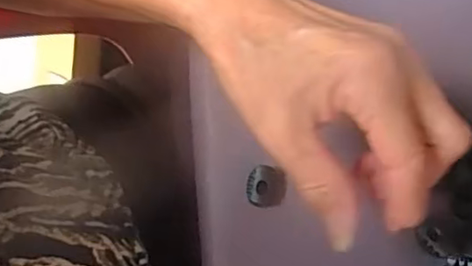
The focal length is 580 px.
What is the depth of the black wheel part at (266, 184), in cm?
32.1
